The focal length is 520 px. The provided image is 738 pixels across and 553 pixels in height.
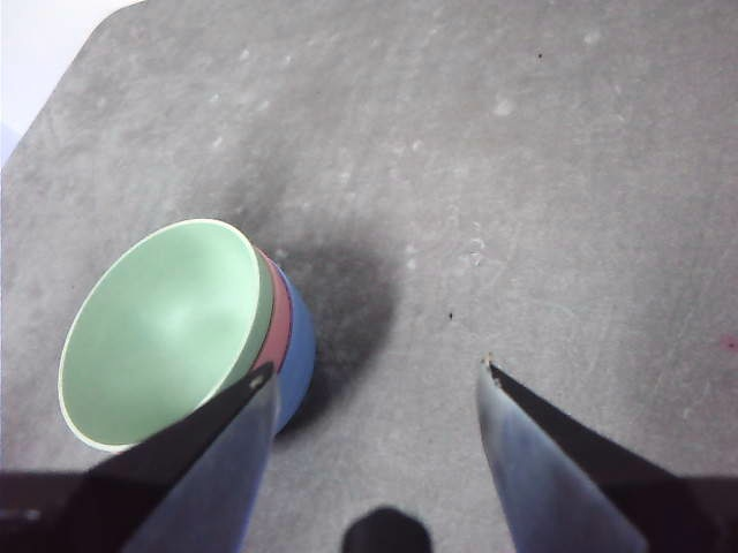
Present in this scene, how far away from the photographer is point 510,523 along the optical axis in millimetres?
110

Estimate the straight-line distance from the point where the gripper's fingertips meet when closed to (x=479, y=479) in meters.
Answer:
0.198

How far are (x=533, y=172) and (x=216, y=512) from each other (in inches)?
13.38

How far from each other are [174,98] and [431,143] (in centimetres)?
38.5

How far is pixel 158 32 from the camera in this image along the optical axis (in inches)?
30.06

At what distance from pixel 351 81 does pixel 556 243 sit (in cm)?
28.4

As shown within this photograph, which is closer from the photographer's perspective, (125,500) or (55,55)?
(125,500)

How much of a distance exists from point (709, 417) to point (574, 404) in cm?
6.5

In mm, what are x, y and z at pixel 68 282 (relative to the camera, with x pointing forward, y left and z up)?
(564, 334, -9)

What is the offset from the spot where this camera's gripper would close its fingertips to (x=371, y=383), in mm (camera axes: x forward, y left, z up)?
(222, 4, -48)

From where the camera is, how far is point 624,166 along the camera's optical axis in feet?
1.148

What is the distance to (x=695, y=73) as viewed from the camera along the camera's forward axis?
0.359 metres

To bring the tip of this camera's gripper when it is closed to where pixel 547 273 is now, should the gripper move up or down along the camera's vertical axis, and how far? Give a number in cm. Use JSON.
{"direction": "up", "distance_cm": 2.7}

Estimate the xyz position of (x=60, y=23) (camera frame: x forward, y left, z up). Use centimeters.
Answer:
(84.8, 51.8, 41.1)

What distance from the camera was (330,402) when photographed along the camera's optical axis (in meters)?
0.363

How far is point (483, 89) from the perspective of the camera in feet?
1.433

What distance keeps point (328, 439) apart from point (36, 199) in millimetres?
572

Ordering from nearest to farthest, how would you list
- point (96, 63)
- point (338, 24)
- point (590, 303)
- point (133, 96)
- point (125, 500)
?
point (125, 500)
point (590, 303)
point (338, 24)
point (133, 96)
point (96, 63)

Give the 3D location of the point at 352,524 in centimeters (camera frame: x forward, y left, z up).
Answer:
(31.9, 1.6, -15.3)

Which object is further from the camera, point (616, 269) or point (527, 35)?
point (527, 35)

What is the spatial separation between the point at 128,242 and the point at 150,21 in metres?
0.439

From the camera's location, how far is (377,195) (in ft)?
1.421

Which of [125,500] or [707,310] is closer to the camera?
[125,500]

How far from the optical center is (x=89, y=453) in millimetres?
438

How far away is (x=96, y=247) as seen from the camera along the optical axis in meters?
0.573

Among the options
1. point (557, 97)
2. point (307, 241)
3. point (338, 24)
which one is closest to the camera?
point (557, 97)

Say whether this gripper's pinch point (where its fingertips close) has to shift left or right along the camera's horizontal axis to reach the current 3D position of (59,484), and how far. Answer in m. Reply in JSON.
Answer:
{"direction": "left", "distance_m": 0.034}
